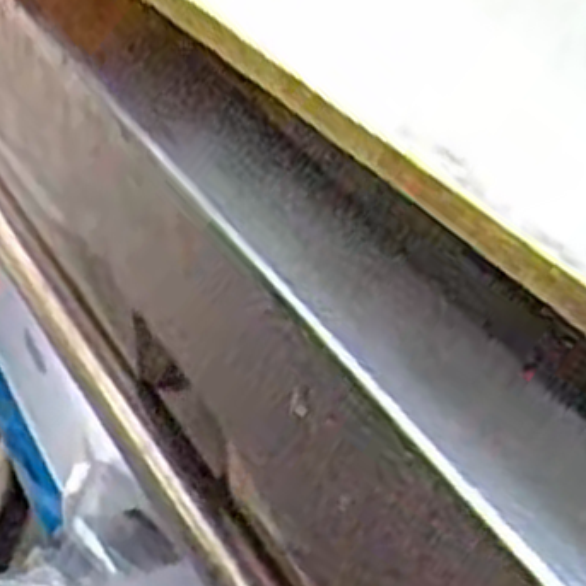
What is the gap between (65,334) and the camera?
2.071ft

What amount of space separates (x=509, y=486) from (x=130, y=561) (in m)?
0.669

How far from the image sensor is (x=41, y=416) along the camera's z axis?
1.023 metres

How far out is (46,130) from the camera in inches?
13.85

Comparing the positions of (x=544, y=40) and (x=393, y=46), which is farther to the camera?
(x=393, y=46)

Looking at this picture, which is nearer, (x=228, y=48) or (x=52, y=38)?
(x=228, y=48)

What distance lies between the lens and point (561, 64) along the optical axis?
28.9 centimetres

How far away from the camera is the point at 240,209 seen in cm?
26.4

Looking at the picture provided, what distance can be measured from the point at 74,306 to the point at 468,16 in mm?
371

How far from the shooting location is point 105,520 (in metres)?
0.868

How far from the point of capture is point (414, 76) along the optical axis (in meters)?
0.324

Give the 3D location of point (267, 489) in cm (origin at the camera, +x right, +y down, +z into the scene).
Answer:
(-0.9, 7.1, 48.7)

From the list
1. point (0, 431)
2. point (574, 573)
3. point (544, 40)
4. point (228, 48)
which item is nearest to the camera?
point (574, 573)

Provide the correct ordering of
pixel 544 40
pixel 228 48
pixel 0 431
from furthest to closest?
pixel 0 431 → pixel 544 40 → pixel 228 48

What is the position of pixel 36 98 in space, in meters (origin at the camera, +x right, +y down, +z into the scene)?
(-0.067, -0.051, 0.348)

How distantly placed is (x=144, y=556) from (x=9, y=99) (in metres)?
0.544

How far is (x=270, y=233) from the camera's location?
0.848 feet

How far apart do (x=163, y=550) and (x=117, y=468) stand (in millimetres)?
61

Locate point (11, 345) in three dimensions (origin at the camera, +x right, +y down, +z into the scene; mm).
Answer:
(-226, 43, 1063)

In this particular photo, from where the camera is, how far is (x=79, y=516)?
84.8 centimetres

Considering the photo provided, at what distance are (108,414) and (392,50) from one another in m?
0.304
